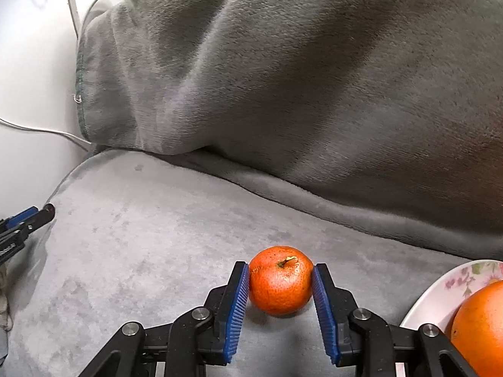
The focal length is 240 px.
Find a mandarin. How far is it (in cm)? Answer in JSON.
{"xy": [280, 280], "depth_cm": 11.0}
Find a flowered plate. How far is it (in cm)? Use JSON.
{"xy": [463, 278], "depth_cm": 11.1}
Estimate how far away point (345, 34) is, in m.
0.090
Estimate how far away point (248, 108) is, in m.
0.146
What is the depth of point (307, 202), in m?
0.191
